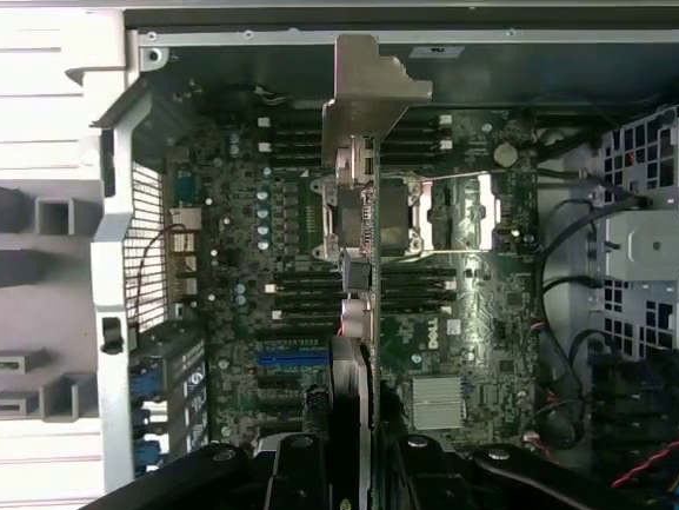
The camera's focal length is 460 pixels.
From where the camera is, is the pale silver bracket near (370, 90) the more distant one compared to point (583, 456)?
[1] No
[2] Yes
1
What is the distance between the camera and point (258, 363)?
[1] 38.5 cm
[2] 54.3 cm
1
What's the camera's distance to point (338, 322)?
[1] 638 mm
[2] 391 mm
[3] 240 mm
2
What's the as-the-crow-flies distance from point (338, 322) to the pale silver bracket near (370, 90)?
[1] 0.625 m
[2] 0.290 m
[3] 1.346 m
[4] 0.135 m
2
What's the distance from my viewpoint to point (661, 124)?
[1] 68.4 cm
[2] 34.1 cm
2
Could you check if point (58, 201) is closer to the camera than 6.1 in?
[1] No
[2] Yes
1
